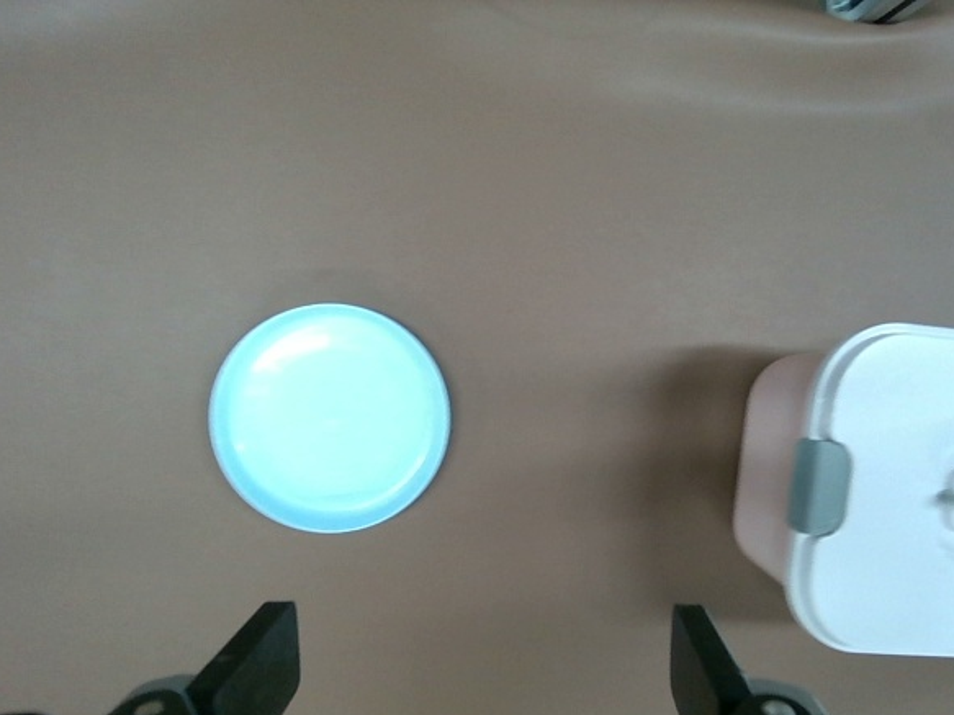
Q: What about the blue plate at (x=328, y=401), within 700 millimeters of the jaw tips? (Y/N)
A: Y
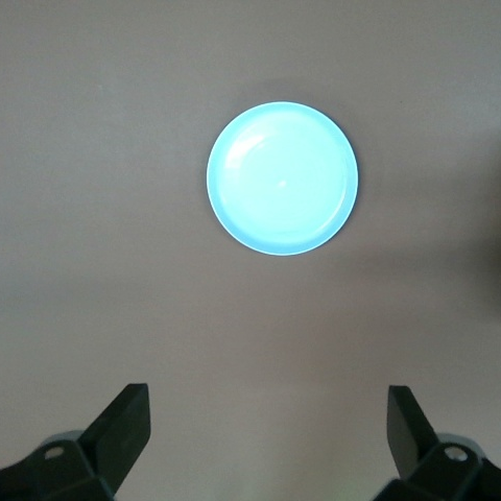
Q: What about the blue plate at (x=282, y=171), within 900 millimeters of the jaw tips? (Y/N)
A: Y
